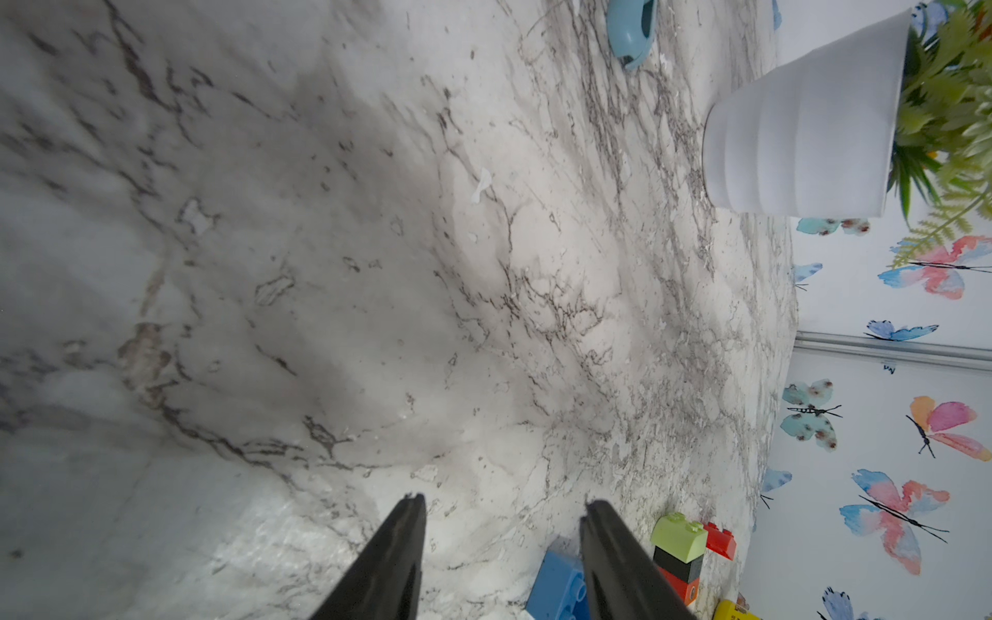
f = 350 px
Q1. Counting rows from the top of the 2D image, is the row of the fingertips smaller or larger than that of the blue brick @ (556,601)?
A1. smaller

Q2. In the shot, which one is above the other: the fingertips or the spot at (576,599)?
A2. the fingertips

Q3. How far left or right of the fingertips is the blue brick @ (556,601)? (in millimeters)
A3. 31 right

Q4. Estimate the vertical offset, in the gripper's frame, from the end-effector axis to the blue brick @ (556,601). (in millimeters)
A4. 129 down

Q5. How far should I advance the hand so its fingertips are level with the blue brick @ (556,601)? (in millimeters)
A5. 42

